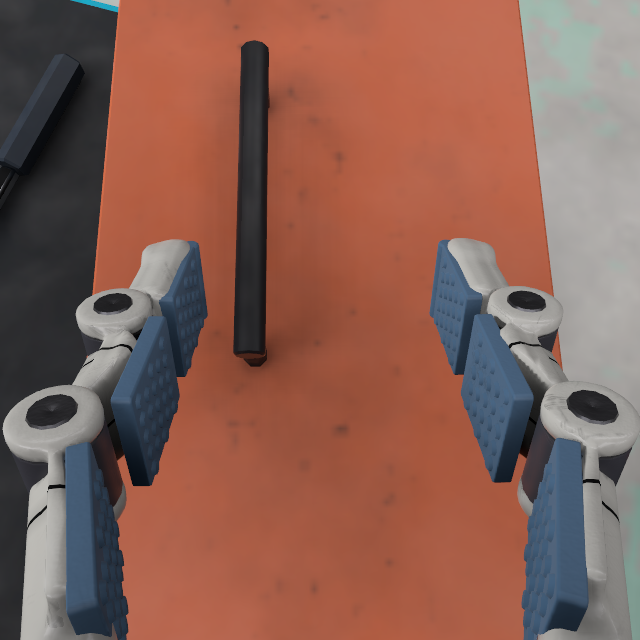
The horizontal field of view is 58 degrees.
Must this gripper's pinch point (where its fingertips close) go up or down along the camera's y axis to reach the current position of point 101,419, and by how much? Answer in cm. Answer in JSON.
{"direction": "down", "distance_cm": 1.8}

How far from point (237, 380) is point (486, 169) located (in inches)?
5.84

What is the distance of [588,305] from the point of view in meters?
1.468

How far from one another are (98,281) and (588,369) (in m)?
1.404

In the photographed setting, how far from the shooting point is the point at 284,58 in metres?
0.280

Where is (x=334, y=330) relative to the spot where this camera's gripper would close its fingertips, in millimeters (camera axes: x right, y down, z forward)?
(6, 7, 107)

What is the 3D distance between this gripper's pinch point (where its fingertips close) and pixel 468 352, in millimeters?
37

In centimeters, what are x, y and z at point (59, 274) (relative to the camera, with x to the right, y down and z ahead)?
(-19.2, -3.4, 42.9)

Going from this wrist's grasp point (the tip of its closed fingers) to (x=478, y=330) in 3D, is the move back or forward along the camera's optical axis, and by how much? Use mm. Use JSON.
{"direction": "back", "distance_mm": 23}

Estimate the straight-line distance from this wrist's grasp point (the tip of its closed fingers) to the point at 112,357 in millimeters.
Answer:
51

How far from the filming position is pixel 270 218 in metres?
0.259

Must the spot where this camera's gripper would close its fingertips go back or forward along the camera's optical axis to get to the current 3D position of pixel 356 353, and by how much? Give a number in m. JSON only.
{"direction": "forward", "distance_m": 0.105}

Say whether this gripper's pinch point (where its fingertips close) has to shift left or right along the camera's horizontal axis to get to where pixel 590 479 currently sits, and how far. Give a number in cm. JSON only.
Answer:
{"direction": "right", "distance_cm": 3.9}

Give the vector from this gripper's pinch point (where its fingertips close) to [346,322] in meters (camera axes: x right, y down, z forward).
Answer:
(0.011, 0.003, 0.108)

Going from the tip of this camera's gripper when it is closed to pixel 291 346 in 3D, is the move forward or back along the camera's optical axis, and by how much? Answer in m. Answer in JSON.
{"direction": "forward", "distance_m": 0.105}

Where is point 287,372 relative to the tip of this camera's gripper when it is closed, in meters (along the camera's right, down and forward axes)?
(-0.013, 0.024, 0.102)

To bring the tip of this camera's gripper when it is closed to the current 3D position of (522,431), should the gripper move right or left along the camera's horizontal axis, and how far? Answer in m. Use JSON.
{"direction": "right", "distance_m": 0.036}

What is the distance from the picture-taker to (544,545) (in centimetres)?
8.0

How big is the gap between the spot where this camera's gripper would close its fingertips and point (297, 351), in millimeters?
106
